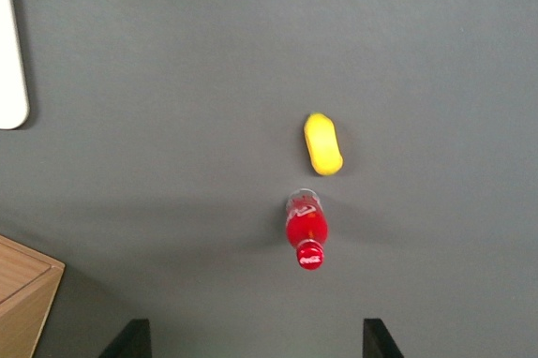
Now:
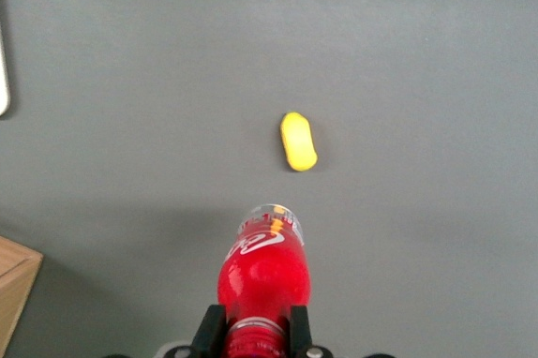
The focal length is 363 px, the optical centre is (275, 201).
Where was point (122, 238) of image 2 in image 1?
[142, 246]
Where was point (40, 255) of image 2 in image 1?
[62, 264]
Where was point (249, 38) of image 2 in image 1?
[270, 36]
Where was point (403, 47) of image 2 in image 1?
[435, 39]
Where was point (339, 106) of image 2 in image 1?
[366, 105]
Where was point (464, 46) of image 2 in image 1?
[504, 35]
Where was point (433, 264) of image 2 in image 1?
[470, 272]
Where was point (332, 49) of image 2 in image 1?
[358, 44]
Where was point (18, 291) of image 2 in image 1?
[41, 301]
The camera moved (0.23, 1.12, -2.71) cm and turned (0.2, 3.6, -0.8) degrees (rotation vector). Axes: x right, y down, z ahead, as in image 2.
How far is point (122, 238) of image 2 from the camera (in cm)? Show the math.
Match in image 1: (142, 246)
Lens distortion: small
With the camera's turn undone = (142, 246) rotated by (-0.2, -3.6, 0.8) degrees = (115, 246)
Disparity in y = 246 - 238 = 8 px, too small to triangulate
Estimated depth ≈ 58.8 cm
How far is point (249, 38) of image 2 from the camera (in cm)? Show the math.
Match in image 1: (270, 36)
Lens distortion: small
With the camera's turn undone = (270, 36) rotated by (-0.2, -3.6, 0.8) degrees = (249, 37)
Disparity in y = 37 - 38 = -1 px, too small to triangulate
Estimated depth ≈ 50.8 cm
